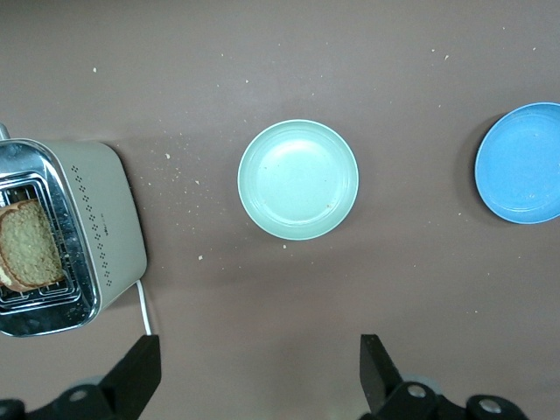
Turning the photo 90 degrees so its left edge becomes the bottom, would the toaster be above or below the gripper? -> below
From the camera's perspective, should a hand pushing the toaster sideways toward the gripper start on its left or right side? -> left
